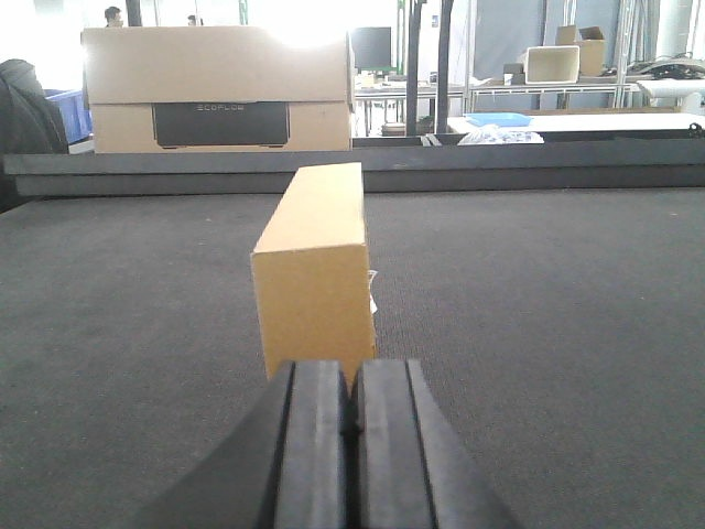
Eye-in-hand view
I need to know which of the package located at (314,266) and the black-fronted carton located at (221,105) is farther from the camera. the black-fronted carton
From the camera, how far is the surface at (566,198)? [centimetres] 92.3 centimetres
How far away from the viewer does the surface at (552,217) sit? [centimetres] 82.5 centimetres
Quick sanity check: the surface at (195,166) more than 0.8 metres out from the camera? yes
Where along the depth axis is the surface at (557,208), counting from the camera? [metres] 0.864 metres
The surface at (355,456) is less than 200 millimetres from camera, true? yes
